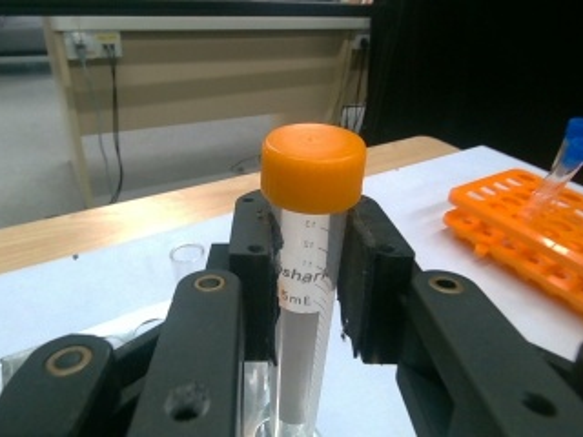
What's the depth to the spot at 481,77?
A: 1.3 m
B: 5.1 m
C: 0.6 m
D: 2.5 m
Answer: A
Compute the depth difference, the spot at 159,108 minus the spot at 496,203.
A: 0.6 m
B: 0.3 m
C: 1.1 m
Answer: C
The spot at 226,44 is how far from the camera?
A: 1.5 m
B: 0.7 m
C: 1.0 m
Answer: A
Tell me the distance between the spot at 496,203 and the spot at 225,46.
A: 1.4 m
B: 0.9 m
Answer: A
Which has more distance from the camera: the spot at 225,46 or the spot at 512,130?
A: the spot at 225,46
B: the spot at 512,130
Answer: A
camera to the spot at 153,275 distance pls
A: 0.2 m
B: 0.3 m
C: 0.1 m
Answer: B
